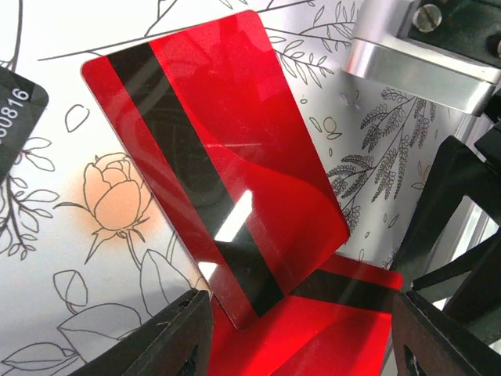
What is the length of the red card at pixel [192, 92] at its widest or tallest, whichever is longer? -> 8.5 cm
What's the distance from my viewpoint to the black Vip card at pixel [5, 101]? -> 7.0 cm
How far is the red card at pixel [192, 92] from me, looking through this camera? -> 9.3 cm
